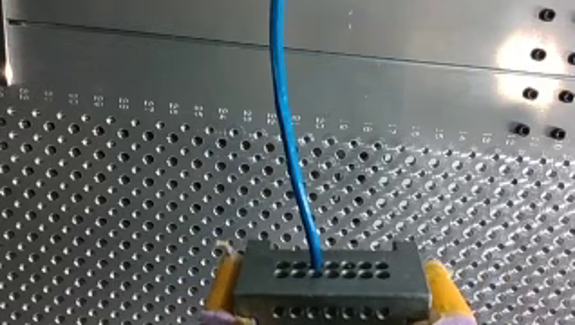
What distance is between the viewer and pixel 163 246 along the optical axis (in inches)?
19.15

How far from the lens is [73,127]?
467 millimetres

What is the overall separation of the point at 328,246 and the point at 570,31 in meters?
0.26

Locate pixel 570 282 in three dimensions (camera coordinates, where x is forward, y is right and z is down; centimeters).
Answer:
(47.5, 25.7, 10.9)

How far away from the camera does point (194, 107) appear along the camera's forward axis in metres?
0.45

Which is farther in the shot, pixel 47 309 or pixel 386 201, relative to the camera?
pixel 47 309

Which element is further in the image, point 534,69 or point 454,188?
point 454,188

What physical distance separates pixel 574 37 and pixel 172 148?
33.4cm

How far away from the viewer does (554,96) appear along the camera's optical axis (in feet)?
1.42

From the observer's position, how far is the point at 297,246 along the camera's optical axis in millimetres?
481

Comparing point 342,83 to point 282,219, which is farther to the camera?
point 282,219

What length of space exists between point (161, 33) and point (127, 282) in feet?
0.73

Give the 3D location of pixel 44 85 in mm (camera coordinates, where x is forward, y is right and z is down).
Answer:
(456, -193, -61)

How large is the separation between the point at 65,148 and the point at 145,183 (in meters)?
0.07

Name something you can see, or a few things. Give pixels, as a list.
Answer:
- connector [329,291]
- blue cable [288,127]

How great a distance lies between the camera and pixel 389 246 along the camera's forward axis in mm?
477

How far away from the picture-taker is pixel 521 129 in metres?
0.44

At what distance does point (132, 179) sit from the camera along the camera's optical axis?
472 mm
